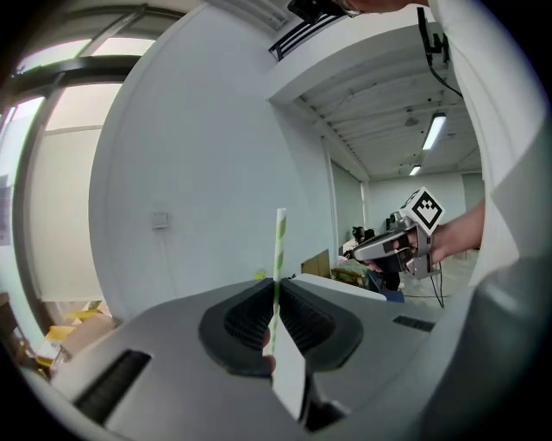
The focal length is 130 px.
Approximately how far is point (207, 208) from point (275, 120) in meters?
1.02

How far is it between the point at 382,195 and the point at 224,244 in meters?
5.15

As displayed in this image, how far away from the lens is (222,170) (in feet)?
2.31

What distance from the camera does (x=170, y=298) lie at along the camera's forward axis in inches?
18.48

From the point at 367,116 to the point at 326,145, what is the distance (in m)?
0.76

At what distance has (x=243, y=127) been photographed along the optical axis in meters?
0.80

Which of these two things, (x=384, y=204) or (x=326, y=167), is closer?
(x=326, y=167)

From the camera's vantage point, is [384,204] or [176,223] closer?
[176,223]

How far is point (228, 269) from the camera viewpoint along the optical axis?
0.71 metres

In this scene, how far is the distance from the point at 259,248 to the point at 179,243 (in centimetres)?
48.2

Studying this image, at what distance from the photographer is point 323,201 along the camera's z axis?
156.5 centimetres

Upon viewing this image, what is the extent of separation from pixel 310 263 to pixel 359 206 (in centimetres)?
333.9

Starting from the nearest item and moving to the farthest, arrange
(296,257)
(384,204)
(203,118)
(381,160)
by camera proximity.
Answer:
(203,118) < (296,257) < (381,160) < (384,204)

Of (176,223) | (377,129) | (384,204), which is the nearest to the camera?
(176,223)

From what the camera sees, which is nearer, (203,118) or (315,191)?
(203,118)

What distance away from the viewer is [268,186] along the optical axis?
948 mm

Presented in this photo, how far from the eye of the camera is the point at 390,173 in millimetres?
3518

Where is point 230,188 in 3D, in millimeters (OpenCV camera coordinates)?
(-266, -185, 739)

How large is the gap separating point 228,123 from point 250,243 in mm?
810

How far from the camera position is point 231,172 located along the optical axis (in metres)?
0.74

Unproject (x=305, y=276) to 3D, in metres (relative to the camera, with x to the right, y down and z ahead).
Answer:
(0.215, 0.406, 0.873)

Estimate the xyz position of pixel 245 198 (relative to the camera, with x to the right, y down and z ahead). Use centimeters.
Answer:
(-19.1, -13.2, 80.7)

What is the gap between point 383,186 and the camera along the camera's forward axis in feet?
12.30
